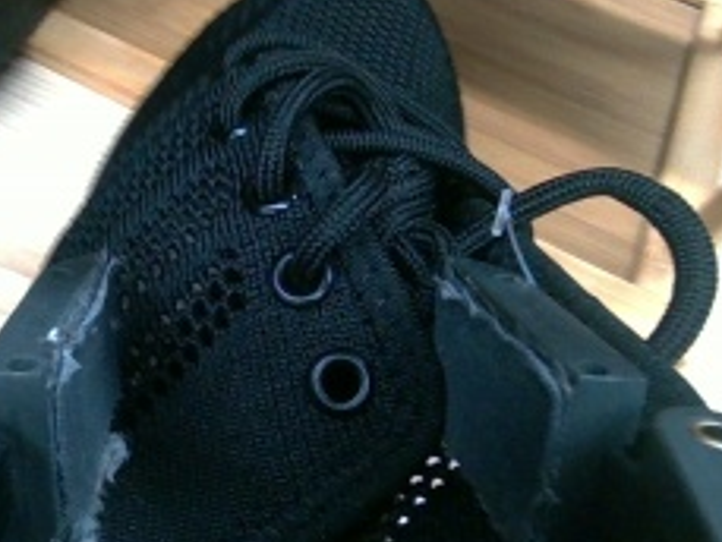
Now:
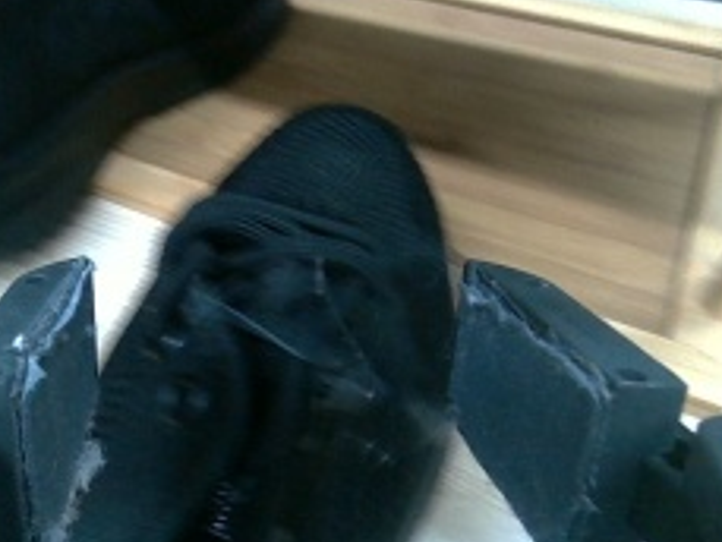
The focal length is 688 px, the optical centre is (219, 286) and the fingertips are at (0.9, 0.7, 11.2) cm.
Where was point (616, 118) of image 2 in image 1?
[595, 53]
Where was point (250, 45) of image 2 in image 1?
out of view
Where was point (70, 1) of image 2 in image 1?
out of view
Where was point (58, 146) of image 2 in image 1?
out of view
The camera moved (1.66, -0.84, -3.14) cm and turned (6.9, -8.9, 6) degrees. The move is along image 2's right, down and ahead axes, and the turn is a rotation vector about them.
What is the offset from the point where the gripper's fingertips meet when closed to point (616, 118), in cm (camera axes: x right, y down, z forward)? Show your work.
In image 1: (595, 53)
Lens distortion: small
Corrected for the turn = (595, 53) rotated by (-6.9, 8.9, -6) degrees = (704, 78)
Parallax in x = 704 - 616 = 88 px
Pixels from centre = 704 - 219 = 485 px
Depth = (focal length * move right - pixels from centre * move ahead) / parallax = (688 * 1.66 - 485 * (-3.14)) / 88 = (1142.08 - (-1522.9)) / 88 = 2664.98 / 88 = 30.3 cm
Right of the camera: about 17.7 cm
Down from the camera: about -7.5 cm
Offset = (right, down, depth) - fingertips = (17.7, -7.5, 30.3) - (0.9, 0.7, 11.2) = (16.8, -8.2, 19.1) cm
Between the fingers? no
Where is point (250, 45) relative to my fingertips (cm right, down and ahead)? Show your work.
In image 1: out of view, so can't triangulate
Depth by eye: about 34.4 cm
Right of the camera = (x - centre x) * depth / focal length = (250 - 219) * 34.4 / 688 = 1.5 cm
Down from the camera = (y - centre y) * depth / focal length = (45 - 286) * 34.4 / 688 = -12.0 cm
Offset = (right, down, depth) - fingertips = (1.5, -12.0, 34.4) - (0.9, 0.7, 11.2) = (0.6, -12.7, 23.2) cm
Between the fingers? no
